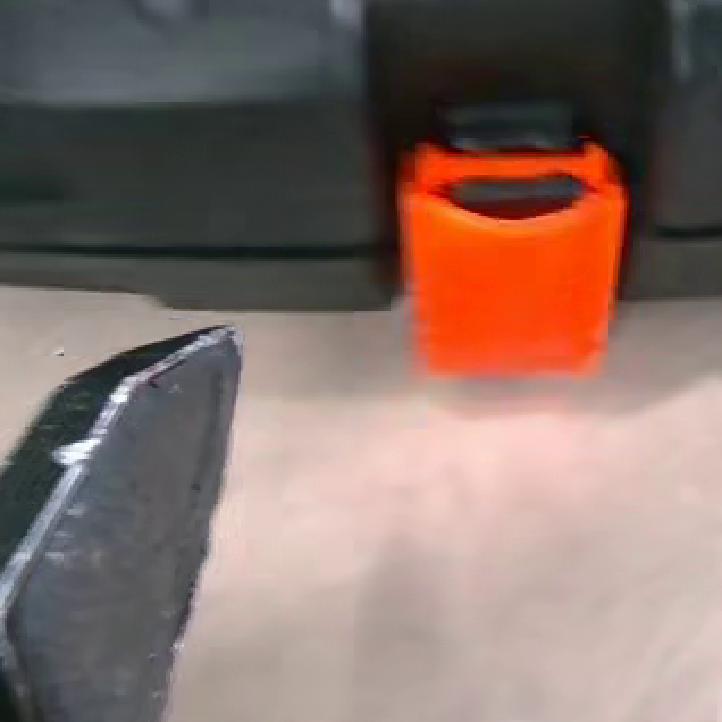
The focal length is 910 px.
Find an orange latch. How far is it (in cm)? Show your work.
Location: (511, 234)
Opposite edges: (405, 260), (619, 257)
Apparent size = √((619 − 405)² + (260 − 257)²) = 214 px
True size ≈ 2.8 cm
Depth = focal length × true size ÷ apparent size = 910 × 2.8 ÷ 214 = 11.9 cm
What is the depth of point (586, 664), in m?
0.112
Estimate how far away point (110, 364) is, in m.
0.078
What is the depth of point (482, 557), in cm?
11.9
